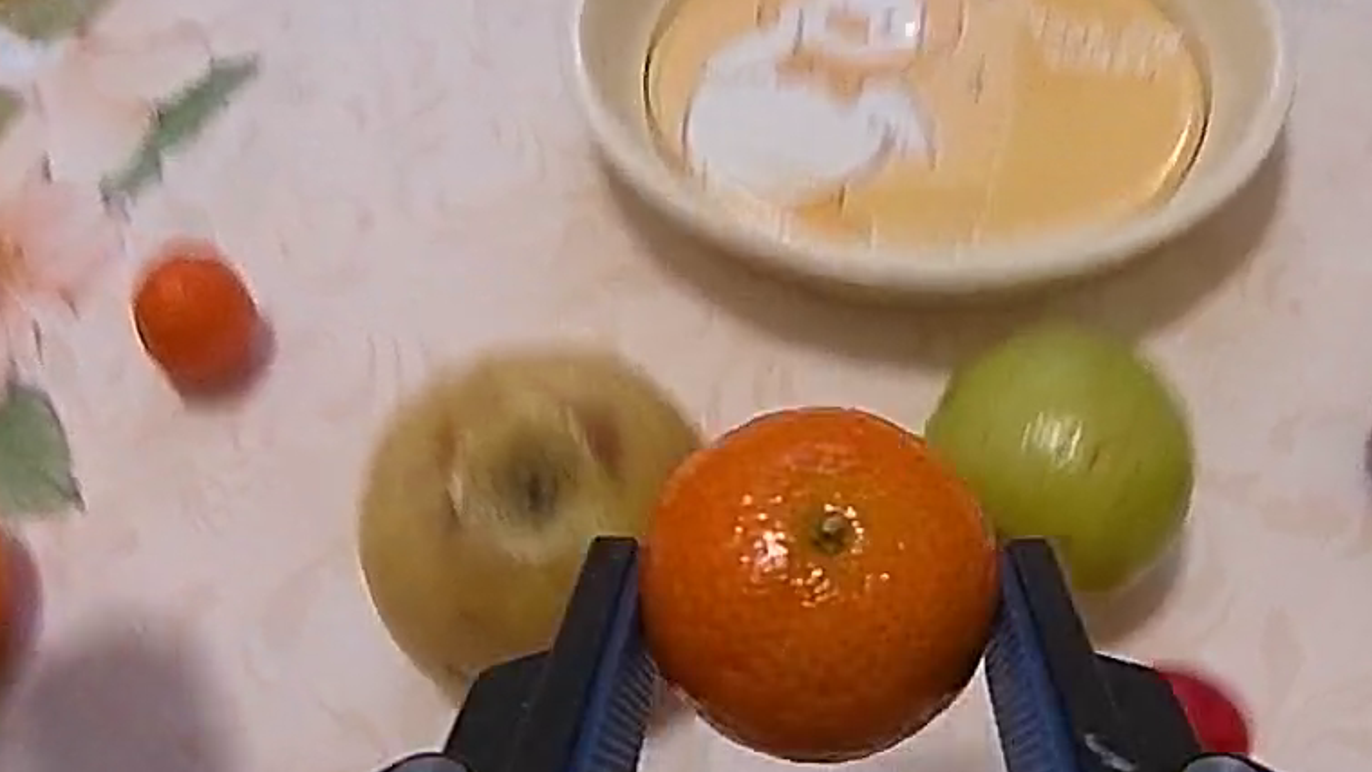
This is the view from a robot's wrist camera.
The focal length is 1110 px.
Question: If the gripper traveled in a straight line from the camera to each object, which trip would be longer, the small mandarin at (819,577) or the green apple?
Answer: the green apple

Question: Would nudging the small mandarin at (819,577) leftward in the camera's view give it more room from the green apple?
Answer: yes

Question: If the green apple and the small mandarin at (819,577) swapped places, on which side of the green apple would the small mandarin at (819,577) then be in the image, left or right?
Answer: right

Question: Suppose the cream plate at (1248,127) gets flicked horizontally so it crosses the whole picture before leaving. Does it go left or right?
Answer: left

